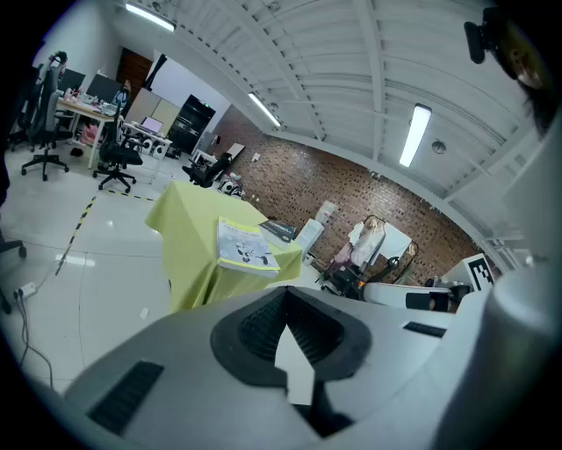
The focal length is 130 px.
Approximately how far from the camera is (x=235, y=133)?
5.182 metres

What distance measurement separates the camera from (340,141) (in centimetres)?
296.9

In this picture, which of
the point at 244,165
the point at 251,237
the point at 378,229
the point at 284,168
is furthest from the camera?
the point at 244,165

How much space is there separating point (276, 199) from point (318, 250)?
5.727ft

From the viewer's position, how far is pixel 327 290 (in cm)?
202.2

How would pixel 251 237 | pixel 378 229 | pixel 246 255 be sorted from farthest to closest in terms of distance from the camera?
1. pixel 378 229
2. pixel 251 237
3. pixel 246 255

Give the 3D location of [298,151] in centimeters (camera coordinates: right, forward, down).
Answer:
(40.6, 350.9, -200.4)

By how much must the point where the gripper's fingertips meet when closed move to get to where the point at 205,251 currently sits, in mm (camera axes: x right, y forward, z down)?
(-216, 211, 26)

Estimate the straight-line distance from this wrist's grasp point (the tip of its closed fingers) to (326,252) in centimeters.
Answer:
280.3

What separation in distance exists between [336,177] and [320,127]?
55.19 inches

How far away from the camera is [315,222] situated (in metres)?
2.582

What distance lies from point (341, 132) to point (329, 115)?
515mm

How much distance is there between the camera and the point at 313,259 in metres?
2.677

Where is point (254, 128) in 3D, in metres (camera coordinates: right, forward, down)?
(-1.200, 4.675, -3.784)

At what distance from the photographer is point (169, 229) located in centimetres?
49.1

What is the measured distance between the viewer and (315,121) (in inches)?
107.07

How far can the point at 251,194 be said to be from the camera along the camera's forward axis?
13.147 feet

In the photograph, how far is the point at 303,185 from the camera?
10.640 feet

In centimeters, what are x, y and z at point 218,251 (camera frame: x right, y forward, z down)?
(-18.1, 33.9, 8.2)

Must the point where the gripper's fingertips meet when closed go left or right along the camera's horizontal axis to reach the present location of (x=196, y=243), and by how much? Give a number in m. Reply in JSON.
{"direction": "left", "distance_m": 0.268}

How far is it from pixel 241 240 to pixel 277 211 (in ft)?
9.926

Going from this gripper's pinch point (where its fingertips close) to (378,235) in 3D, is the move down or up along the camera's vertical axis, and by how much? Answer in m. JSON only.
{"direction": "down", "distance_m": 0.168}

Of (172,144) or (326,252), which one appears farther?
(172,144)

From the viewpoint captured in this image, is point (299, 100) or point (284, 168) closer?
point (299, 100)

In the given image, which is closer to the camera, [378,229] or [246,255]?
[246,255]

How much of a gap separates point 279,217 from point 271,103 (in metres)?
2.770

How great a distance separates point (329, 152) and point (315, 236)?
215.8cm
